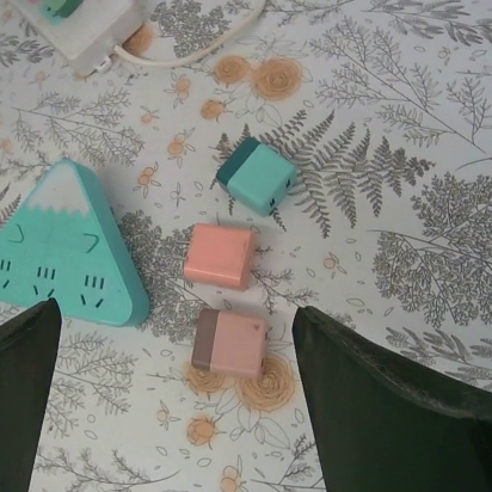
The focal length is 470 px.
lateral move to align with the pink square block at (220, 254): Right 0.03 metres.
remaining stroke from the fingertips to the long white power strip at (105, 17): 0.35 metres.
the teal triangular socket at (61, 250) left-right relation to gripper: Left.
the long white power strip at (105, 17) horizontal side vs hand: Left.
